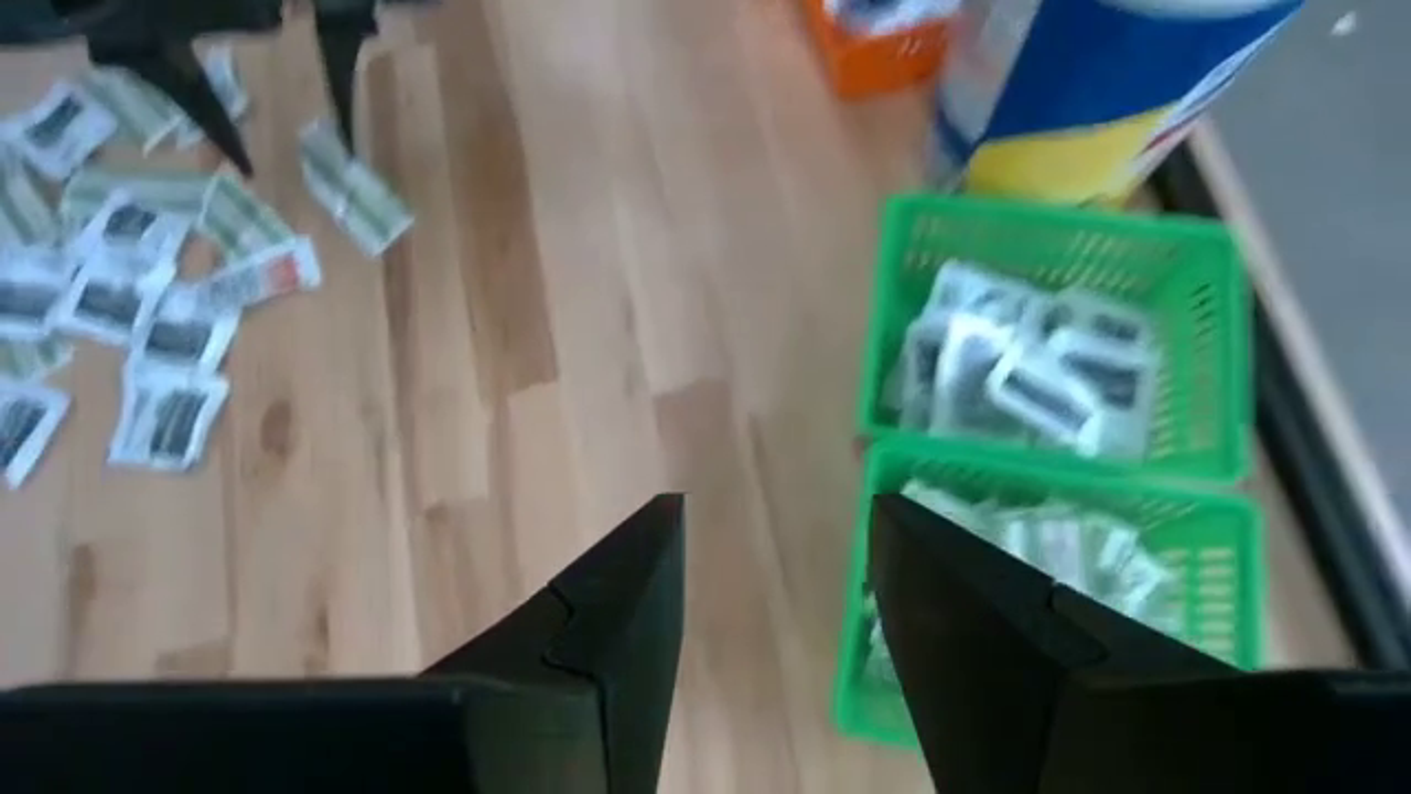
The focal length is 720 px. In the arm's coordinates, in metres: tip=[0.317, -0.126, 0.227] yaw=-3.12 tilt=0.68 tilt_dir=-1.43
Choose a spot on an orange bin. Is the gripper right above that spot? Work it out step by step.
Orange bin: pixel (878, 65)
Going straight down, the gripper lands at: (788, 594)
Error right in the picture: about 0.055 m
Error up in the picture: about 0.266 m
Picture right, in the arm's axes = (cos(yaw), sin(yaw)) = (cos(-3.12), sin(-3.12)) = (-1.000, -0.022)
Picture up, in the arm's axes = (-sin(yaw), cos(yaw)) = (0.022, -1.000)
Move = error right * picture right + error up * picture up = 0.055 * (-1.000, -0.022) + 0.266 * (0.022, -1.000) = (-0.049, -0.267) m
New position = tip + move = (0.317, -0.126) + (-0.049, -0.267) = (0.268, -0.393) m
Length of the move = sqrt((-0.049)^2 + (-0.267)^2) = 0.271 m
Lined up (within 0.02 m)? 0.271 >= 0.02, so no
